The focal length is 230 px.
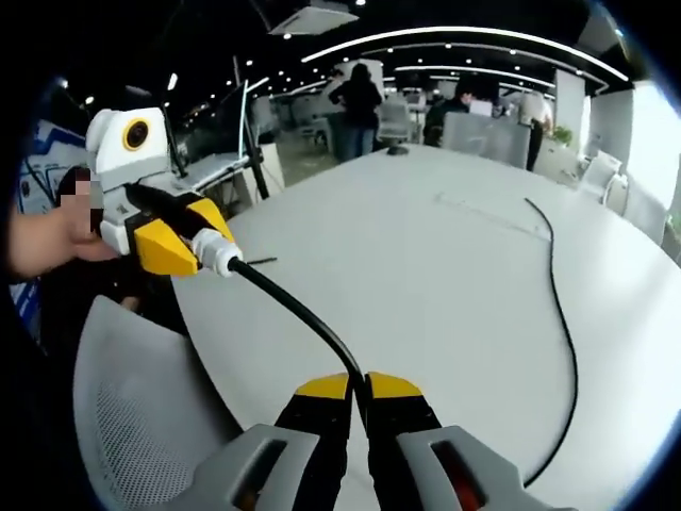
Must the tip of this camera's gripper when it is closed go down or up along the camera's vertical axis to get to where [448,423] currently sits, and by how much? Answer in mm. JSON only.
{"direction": "down", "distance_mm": 94}

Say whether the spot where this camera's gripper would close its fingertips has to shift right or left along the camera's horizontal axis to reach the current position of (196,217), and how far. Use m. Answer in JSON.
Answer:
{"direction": "left", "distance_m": 0.101}

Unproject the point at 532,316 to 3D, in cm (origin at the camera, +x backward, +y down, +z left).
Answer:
(-23.3, 7.3, -25.5)

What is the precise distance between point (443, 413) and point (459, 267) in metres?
0.226

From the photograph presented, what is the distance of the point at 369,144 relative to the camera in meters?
2.609

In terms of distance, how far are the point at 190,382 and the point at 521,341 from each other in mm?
450

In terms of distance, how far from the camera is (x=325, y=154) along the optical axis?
3.803 metres

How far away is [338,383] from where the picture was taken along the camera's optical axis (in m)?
0.090

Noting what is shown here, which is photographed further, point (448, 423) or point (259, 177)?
point (259, 177)

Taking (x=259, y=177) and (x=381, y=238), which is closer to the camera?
(x=381, y=238)

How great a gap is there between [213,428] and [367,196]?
58.0 cm

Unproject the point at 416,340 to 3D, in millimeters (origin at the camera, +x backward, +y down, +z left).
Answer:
(-248, 89, -78)

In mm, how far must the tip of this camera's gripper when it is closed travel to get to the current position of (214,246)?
105

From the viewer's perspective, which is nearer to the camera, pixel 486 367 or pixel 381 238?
pixel 486 367

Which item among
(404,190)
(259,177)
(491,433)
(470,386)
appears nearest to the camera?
(491,433)

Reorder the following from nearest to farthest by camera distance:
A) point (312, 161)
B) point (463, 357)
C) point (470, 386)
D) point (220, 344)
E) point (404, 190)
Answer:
point (470, 386), point (463, 357), point (220, 344), point (404, 190), point (312, 161)

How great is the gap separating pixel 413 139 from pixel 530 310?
3.038 meters

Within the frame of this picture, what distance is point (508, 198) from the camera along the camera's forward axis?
1.653ft

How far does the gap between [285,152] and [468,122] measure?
4.127 meters

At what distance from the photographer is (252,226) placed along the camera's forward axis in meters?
0.526

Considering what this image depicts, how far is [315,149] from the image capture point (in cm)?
410.9

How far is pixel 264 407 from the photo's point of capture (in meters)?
0.200

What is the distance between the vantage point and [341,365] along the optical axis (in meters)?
0.235

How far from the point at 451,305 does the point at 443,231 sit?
0.182 meters

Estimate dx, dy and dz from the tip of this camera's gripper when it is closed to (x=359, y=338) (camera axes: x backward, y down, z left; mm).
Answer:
(-136, 27, -7)

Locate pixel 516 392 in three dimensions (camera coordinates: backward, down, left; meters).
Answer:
(-0.167, 0.141, -0.183)

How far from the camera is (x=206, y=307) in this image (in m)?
0.329
